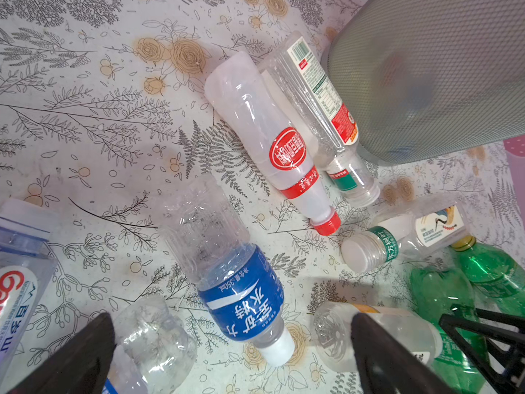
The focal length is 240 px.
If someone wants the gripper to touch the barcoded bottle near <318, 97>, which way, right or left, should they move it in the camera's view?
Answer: right
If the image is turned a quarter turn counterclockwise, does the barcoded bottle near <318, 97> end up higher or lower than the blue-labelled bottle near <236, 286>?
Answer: higher
